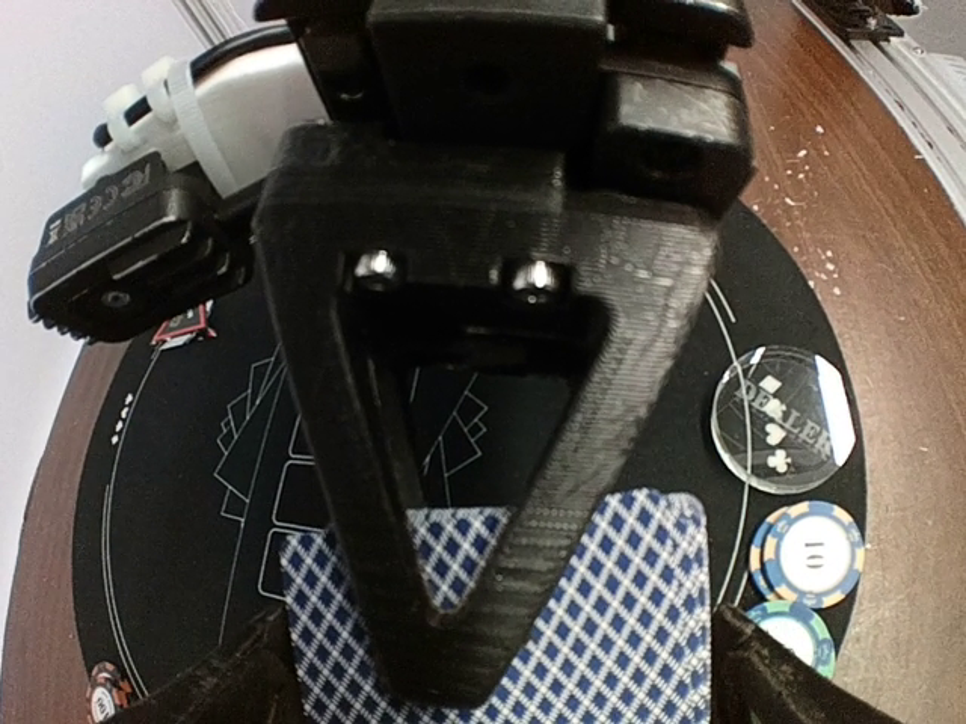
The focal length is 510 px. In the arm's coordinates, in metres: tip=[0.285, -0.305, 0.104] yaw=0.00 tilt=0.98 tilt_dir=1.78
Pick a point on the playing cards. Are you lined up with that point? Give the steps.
Playing cards: pixel (634, 634)
Spot straight below the gripper: (502, 640)
Offset right in the image ≈ 0.028 m
Offset up in the image ≈ 0.000 m
Image right, in the arm's axes = (cos(yaw), sin(yaw)) = (cos(0.00), sin(0.00)) = (1.000, 0.000)
Image up, in the arm's axes = (-sin(yaw), cos(yaw)) = (0.000, 1.000)
Move = offset right × image right + offset up × image up = 0.028 × (1.000, 0.000) + 0.000 × (0.000, 1.000) = (0.028, 0.000) m
New position = tip + move = (0.285, -0.305) + (0.028, 0.000) = (0.313, -0.305) m
Distance to move = √(0.028² + 0.000²) = 0.028 m
Lined up (within 0.02 m)? 0.028 ≥ 0.02, so no
